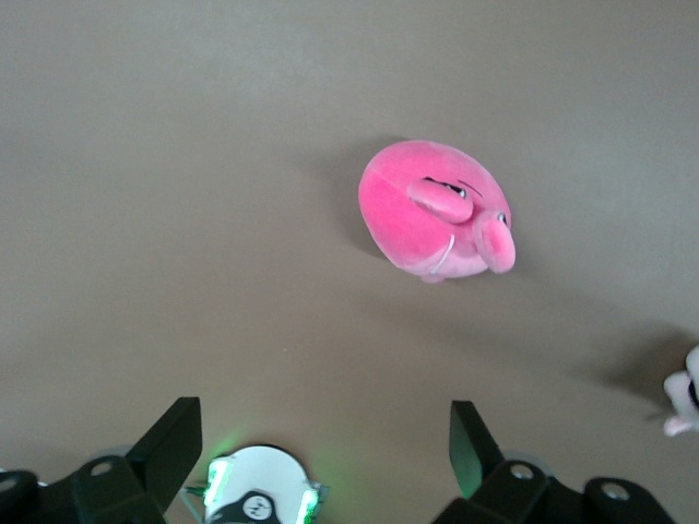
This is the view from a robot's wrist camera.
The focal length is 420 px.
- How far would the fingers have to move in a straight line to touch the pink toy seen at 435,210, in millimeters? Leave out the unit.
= 254
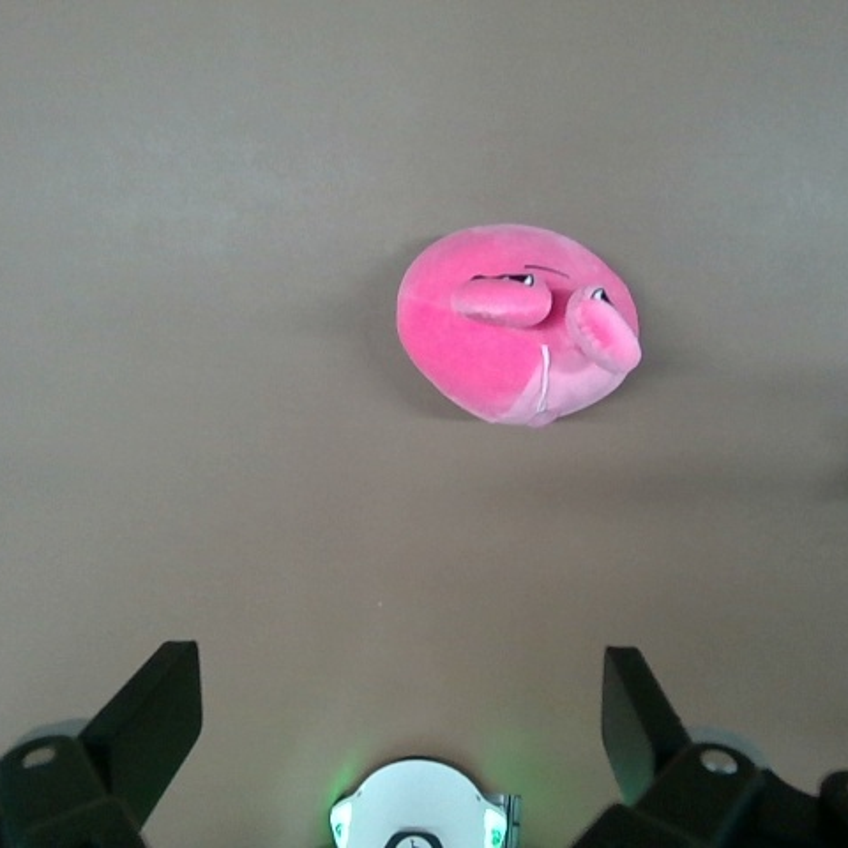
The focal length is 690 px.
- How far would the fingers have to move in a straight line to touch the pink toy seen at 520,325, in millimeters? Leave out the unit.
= 291
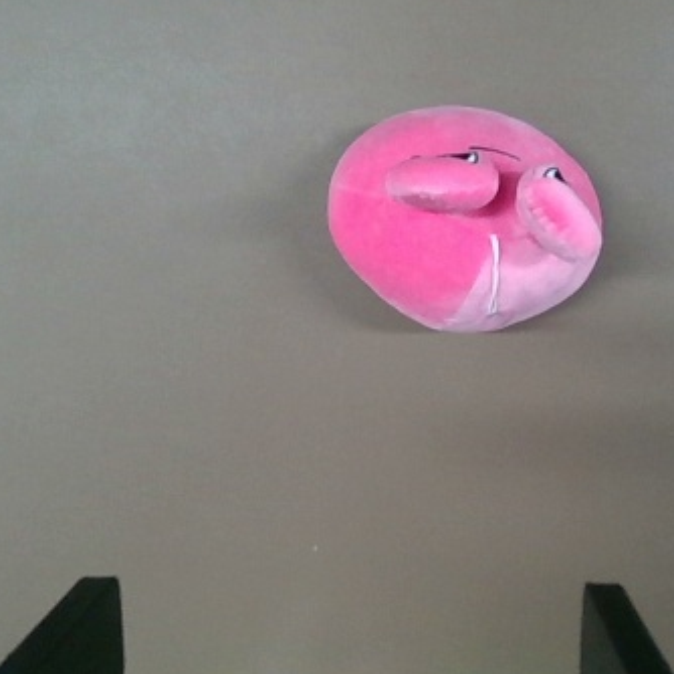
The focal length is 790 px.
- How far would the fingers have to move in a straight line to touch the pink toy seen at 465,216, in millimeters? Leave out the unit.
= 318
